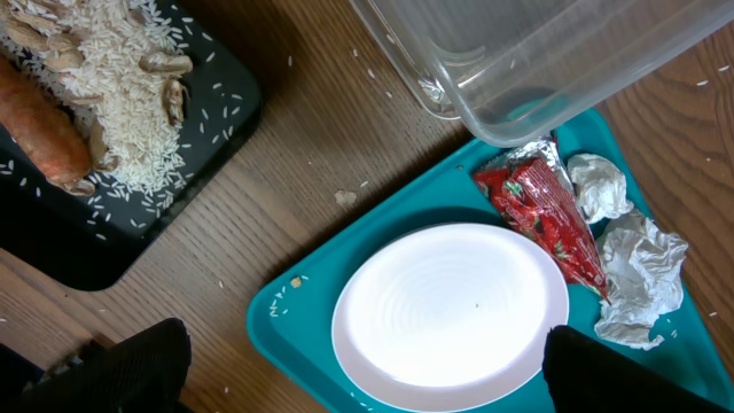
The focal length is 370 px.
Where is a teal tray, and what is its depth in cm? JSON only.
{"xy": [442, 199], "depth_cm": 26.9}
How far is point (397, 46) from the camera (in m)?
0.230
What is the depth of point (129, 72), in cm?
21.7
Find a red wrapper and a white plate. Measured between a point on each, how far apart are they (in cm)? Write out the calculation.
Red wrapper: pixel (518, 182), depth: about 24.1 cm
White plate: pixel (452, 304), depth: about 30.2 cm
Difference across the image: about 9.9 cm
Depth difference = 30.2 - 24.1 = 6.1 cm
Straight-line distance = sqrt(difference across the image^2 + depth difference^2) = sqrt(9.9^2 + 6.1^2) = 11.6 cm
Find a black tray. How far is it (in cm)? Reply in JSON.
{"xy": [47, 233], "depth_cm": 24.9}
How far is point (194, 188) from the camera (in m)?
0.252
